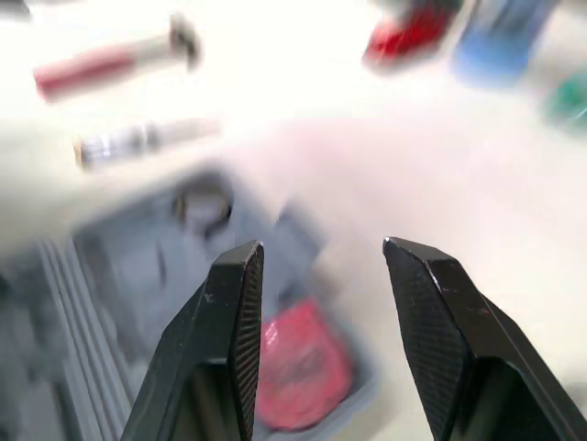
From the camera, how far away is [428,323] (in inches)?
2.76

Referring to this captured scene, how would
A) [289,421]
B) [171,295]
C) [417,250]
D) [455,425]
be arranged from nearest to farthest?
[455,425]
[417,250]
[289,421]
[171,295]

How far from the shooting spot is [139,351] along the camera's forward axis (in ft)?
0.588

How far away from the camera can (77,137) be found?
0.292 metres

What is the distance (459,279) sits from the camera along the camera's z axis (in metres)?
0.070

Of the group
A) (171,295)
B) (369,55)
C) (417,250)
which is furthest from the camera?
(369,55)

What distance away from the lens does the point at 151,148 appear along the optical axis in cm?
27.7

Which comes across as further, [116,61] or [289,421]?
[116,61]

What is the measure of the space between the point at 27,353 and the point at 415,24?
16.16 inches

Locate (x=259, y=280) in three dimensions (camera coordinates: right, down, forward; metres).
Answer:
(-0.009, 0.014, 0.088)

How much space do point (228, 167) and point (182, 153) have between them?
0.045 m

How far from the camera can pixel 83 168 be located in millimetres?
270

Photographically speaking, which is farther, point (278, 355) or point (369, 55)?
point (369, 55)

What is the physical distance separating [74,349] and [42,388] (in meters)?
0.023

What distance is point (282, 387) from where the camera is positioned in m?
0.157

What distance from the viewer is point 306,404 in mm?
152

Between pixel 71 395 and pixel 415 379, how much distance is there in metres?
0.166

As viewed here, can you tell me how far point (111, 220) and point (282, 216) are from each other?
0.113m

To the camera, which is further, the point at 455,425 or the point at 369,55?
the point at 369,55

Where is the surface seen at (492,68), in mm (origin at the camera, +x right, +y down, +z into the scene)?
(177, -139, 317)

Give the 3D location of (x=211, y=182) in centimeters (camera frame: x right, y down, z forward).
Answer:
(-5.6, -2.7, 24.2)

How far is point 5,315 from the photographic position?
20.0cm

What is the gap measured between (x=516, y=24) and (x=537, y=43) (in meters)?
0.027
